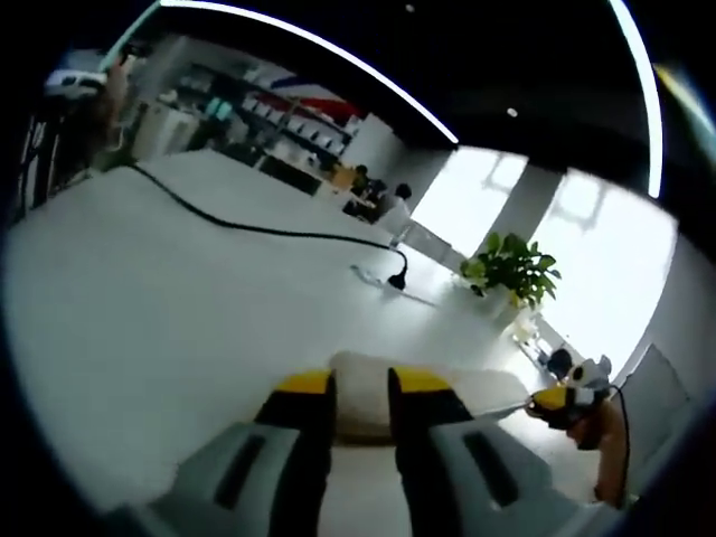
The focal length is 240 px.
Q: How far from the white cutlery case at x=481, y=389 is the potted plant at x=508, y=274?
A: 79.7 centimeters
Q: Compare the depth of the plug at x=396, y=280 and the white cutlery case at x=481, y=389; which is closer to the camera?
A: the white cutlery case
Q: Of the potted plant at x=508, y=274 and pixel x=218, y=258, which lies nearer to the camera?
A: pixel x=218, y=258
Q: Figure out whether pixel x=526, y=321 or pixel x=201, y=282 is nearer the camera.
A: pixel x=201, y=282
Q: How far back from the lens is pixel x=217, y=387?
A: 9.4 centimeters
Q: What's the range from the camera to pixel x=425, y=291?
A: 54.0 centimeters
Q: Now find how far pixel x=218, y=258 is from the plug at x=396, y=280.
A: 31.0 centimeters
